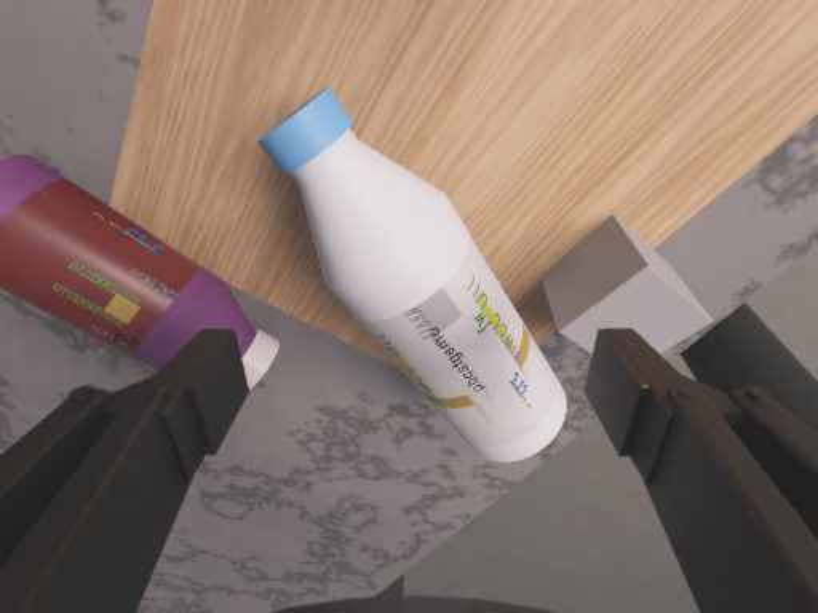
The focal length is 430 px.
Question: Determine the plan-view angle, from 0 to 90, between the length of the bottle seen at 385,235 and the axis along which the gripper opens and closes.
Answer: 58 degrees

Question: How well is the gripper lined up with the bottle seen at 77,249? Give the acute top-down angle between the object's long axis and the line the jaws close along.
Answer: 43 degrees

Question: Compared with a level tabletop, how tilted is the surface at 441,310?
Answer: 25 degrees

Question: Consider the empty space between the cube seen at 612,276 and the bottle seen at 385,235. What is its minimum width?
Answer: 13 millimetres

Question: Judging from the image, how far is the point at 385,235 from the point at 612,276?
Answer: 91 millimetres

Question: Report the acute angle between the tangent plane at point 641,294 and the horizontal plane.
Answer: 0 degrees

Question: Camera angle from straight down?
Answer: 38 degrees

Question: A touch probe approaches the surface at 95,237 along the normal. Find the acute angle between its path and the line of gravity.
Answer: 73 degrees

